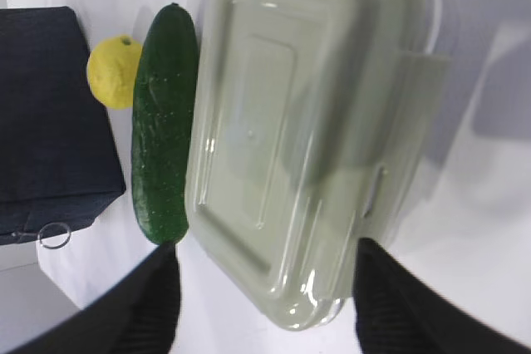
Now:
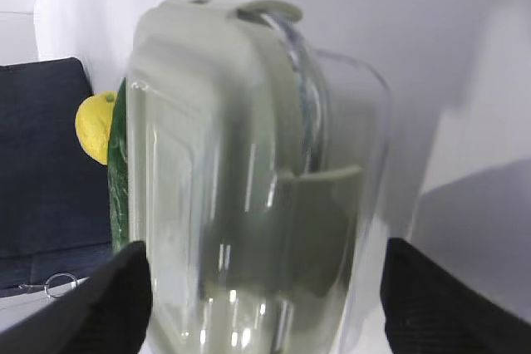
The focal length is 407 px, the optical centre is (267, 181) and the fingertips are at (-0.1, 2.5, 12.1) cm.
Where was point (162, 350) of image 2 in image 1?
[229, 245]
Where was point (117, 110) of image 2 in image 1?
[149, 46]
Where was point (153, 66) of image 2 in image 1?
out of view
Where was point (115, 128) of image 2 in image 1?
[146, 65]
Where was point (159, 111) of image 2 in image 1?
[254, 20]
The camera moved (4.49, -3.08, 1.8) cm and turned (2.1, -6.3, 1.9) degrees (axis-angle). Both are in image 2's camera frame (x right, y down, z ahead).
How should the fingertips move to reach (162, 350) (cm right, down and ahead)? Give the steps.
In image 1: (229, 245)
Lens distortion: small
Corrected for the turn = (229, 245) rotated by (-2.1, 6.3, -1.9) degrees = (276, 261)
Disparity in x = 276 - 162 = 114 px
Pixels from centre = 276 - 267 = 9 px
Depth = (focal length × move right - pixels from centre × move ahead) / disparity = (407 × 4.49 - 9 × 1.8) / 114 = (1827.43 - 16.2) / 114 = 1811.23 / 114 = 15.9 cm
Right of the camera = (x - centre x) × depth / focal length = (162 - 267) × 15.9 / 407 = -4.1 cm
Down from the camera = (y - centre y) × depth / focal length = (350 - 181) × 15.9 / 407 = 6.6 cm
Offset = (right, down, depth) - fingertips = (-4.1, 6.6, 15.9) - (-0.1, 2.5, 12.1) = (-4.0, 4.1, 3.8) cm
Is that point where the fingertips would close? no
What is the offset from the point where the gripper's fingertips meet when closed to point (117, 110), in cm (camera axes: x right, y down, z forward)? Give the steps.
In image 1: (149, 46)
Lens distortion: small
Corrected for the turn = (149, 46) rotated by (-2.1, 6.3, -1.9) degrees = (193, 69)
Disparity in x = 193 - 117 = 76 px
Pixels from centre = 193 - 267 = -74 px
Depth = (focal length × move right - pixels from centre × move ahead) / disparity = (407 × 4.49 - (-74) × 1.8) / 76 = (1827.43 - (-133.2)) / 76 = 1960.63 / 76 = 25.8 cm
Right of the camera = (x - centre x) × depth / focal length = (117 - 267) × 25.8 / 407 = -9.5 cm
Down from the camera = (y - centre y) × depth / focal length = (110 - 181) × 25.8 / 407 = -4.5 cm
Offset = (right, down, depth) - fingertips = (-9.5, -4.5, 25.8) - (-0.1, 2.5, 12.1) = (-9.4, -7.0, 13.7) cm
Is that point where the fingertips would close? no
